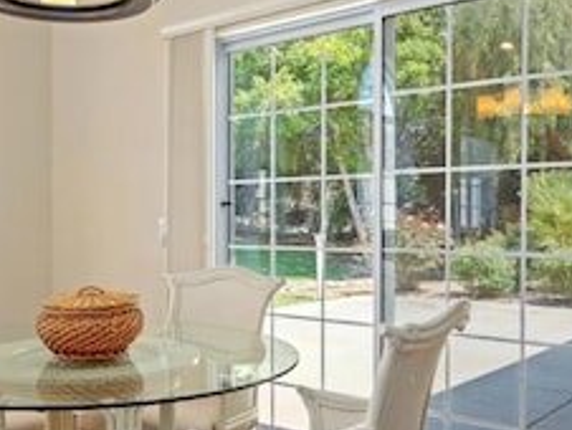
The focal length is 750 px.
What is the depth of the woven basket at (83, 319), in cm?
217.8
